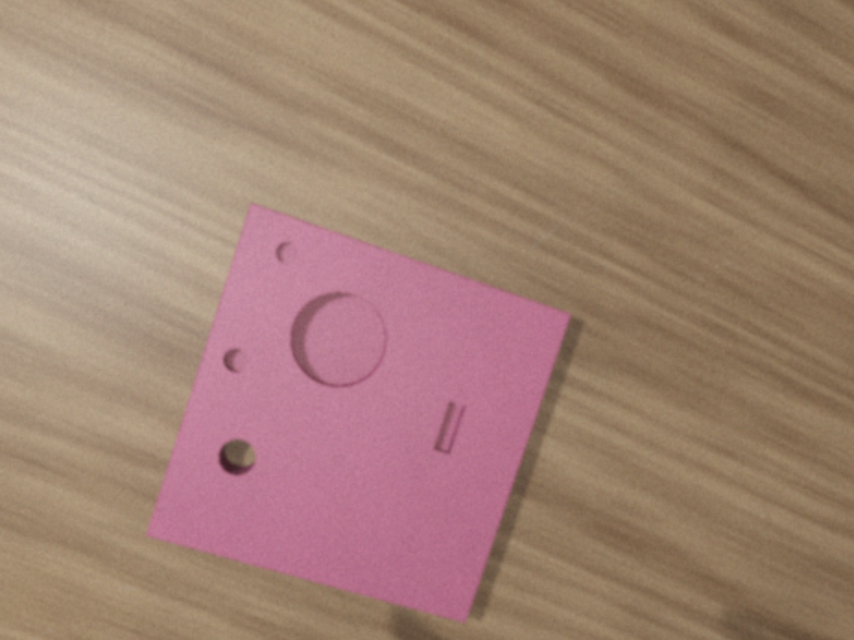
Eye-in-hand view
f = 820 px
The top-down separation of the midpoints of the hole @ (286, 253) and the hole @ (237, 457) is 7 centimeters.
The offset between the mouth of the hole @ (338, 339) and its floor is 1 centimeter.
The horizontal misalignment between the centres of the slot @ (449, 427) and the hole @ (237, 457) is 7 centimeters.
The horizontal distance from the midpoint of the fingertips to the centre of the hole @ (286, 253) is 8 centimeters.
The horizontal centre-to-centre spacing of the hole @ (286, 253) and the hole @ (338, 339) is 3 centimeters.
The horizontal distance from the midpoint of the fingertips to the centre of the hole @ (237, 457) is 3 centimeters.
